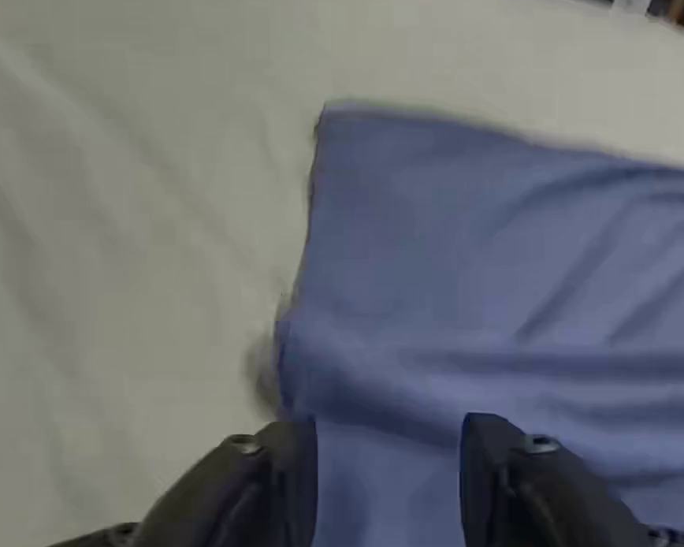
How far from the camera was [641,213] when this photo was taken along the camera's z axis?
29.7cm

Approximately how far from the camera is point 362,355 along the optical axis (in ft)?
0.69

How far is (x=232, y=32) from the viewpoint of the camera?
42.0 cm

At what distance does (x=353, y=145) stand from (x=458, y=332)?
0.515 feet

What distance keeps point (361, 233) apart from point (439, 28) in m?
0.38

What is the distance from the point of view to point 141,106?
31.9cm

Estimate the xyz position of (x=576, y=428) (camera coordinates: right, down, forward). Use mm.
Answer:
(110, 77, 189)

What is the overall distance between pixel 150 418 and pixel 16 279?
0.12 m

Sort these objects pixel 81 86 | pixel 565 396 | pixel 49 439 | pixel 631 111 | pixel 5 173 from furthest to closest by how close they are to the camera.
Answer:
pixel 631 111, pixel 81 86, pixel 5 173, pixel 565 396, pixel 49 439

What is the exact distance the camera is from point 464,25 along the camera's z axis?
20.46 inches

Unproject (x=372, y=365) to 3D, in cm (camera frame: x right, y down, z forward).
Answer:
(1.4, 4.3, 20.7)

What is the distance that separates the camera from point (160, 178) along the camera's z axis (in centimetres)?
27.2

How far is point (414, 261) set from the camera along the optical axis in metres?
0.25

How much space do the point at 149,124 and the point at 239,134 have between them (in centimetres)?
7.2

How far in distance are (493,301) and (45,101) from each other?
0.38m

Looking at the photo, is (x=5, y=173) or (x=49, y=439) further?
(x=5, y=173)

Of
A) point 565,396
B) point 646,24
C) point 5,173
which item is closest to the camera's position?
point 565,396

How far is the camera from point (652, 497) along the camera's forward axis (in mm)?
166

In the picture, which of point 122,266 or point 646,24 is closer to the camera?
point 122,266

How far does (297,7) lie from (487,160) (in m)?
0.35

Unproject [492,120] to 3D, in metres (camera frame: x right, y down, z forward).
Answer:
(0.129, -0.131, 0.356)

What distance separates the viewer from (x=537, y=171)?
1.027ft

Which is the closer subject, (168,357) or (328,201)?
(168,357)
